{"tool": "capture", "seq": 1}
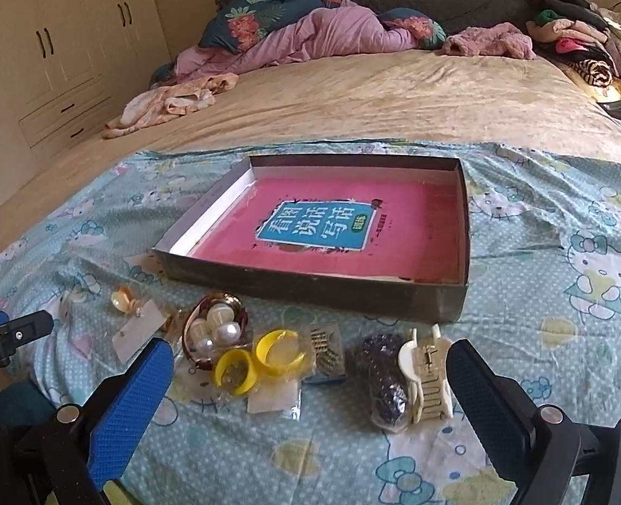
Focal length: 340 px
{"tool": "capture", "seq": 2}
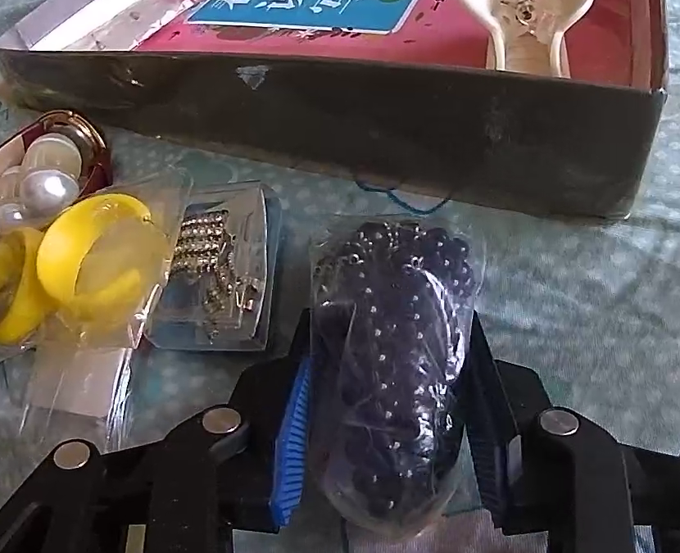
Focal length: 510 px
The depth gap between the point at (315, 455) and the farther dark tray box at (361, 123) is 0.028 meters.
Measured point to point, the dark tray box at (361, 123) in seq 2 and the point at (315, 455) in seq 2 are 0.084 meters apart.
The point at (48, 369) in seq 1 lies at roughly 0.271 meters from the camera.
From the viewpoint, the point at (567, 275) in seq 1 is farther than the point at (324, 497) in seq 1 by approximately 0.075 meters.
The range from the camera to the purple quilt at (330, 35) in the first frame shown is 1.298 meters.
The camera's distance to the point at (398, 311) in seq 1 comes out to 0.261 meters.
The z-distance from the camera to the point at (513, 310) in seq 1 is 0.241 meters.
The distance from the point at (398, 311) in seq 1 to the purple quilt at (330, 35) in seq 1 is 1.463 meters.
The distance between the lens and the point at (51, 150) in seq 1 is 1.691 meters.
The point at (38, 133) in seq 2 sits 0.176 meters from the camera.
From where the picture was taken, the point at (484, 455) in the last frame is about 0.083 meters away.
